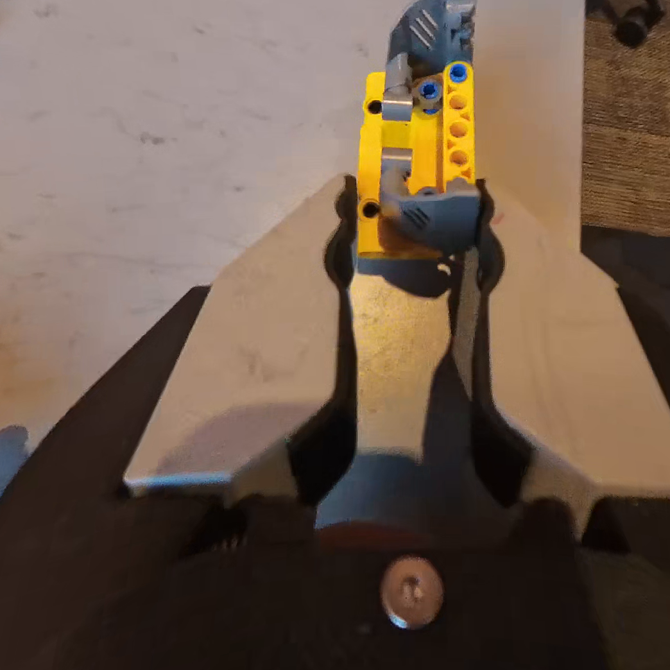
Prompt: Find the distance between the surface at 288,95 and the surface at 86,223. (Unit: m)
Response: 0.070m.

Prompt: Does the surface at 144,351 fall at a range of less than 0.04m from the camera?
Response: No.

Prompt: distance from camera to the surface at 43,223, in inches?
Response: 6.2in.

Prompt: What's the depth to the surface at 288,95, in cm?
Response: 15.9cm.

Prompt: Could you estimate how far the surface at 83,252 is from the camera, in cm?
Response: 15.7cm.

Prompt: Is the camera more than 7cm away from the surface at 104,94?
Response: Yes.

